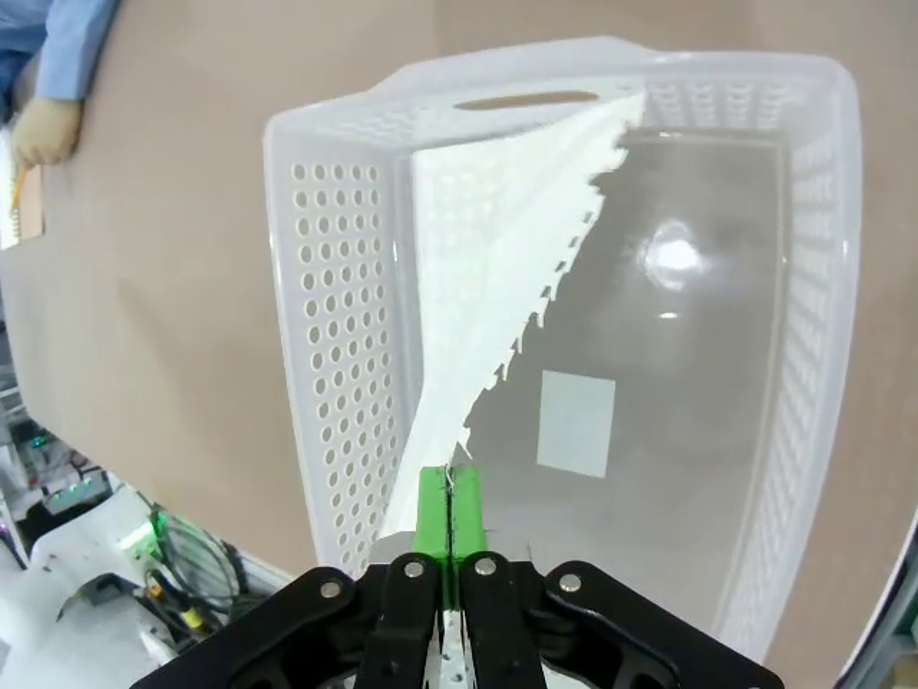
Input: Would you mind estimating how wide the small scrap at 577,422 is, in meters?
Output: Looks like 0.035 meters.
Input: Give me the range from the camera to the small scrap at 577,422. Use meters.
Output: It's roughly 0.243 meters from the lens.
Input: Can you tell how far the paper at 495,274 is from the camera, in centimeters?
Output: It's 24.2 centimeters away.
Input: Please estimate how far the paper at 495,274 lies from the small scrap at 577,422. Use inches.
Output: I get 3.1 inches.
